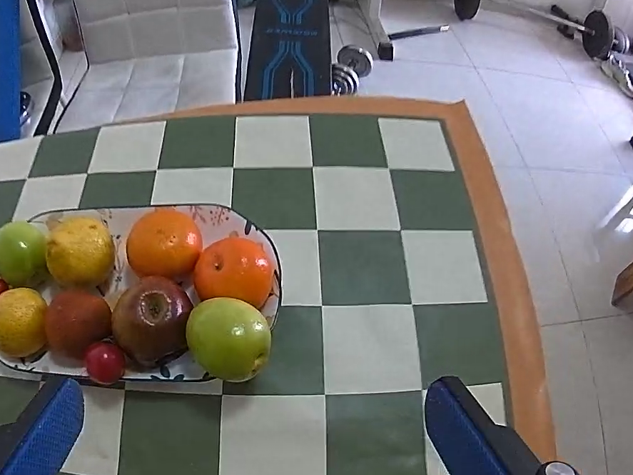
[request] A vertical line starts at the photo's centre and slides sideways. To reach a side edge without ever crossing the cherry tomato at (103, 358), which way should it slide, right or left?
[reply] Right
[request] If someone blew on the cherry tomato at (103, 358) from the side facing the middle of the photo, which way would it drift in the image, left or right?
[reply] Left
